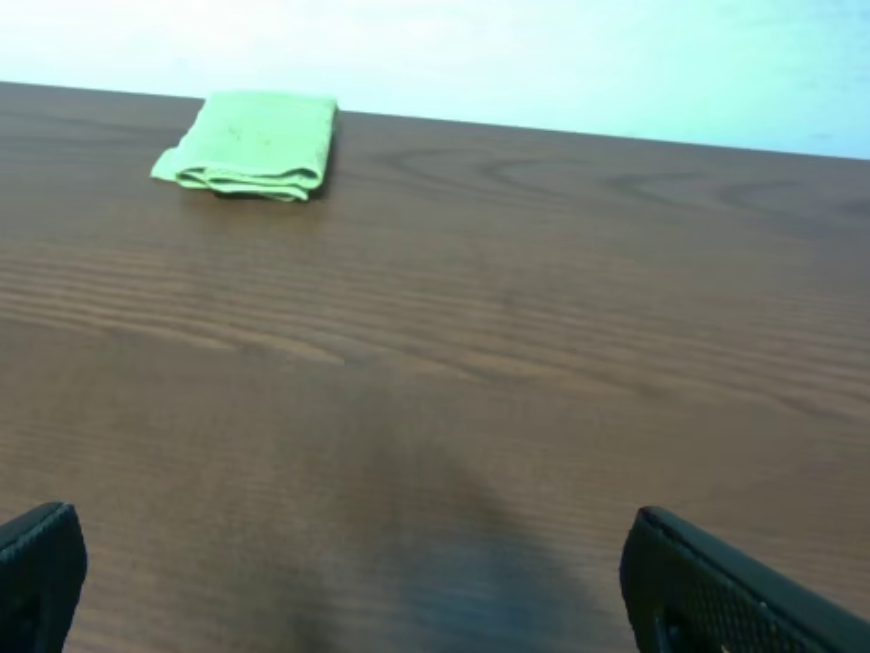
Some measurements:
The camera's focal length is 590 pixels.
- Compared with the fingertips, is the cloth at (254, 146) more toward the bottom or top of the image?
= Top
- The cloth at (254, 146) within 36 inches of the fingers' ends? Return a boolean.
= True
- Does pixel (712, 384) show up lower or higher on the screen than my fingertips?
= Higher
